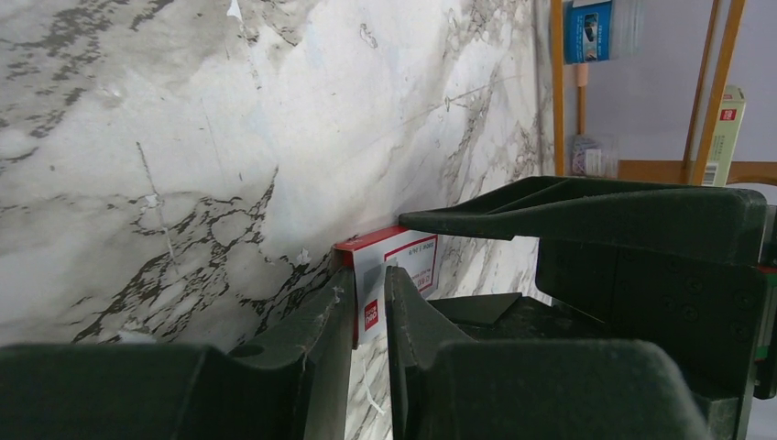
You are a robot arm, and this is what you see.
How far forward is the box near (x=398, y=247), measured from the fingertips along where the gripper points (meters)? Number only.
0.018
